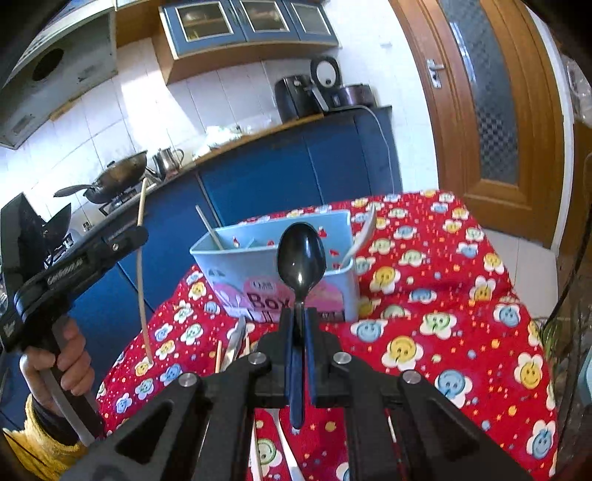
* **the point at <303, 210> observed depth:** 54 cm.
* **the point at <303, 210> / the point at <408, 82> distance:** 120 cm.
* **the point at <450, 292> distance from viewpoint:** 23 cm.
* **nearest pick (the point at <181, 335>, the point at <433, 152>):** The point at <181, 335>.
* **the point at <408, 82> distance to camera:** 93 cm.
